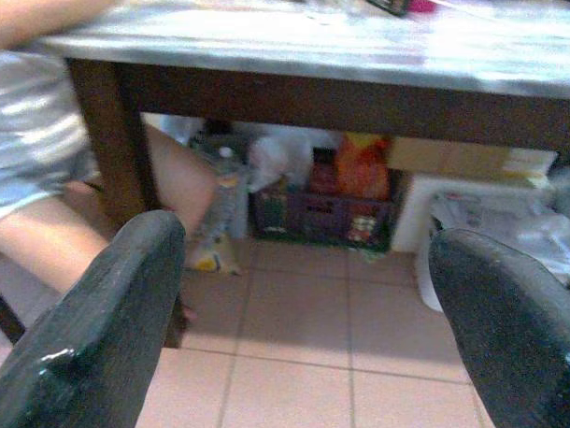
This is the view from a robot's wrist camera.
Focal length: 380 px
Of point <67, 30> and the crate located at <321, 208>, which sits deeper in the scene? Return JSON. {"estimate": "crate located at <321, 208>"}
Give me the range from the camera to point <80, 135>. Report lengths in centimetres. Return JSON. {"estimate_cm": 67.8}
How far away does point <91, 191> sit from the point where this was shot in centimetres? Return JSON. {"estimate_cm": 69.5}
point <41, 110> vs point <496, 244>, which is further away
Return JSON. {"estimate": "point <41, 110>"}
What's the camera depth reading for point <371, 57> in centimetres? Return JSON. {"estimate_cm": 42.1}
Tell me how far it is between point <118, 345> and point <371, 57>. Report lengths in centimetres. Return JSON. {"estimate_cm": 42.6}
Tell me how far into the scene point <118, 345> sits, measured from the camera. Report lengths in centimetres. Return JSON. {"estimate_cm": 6.3}
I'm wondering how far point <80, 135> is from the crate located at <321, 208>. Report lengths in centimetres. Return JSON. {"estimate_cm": 67.4}
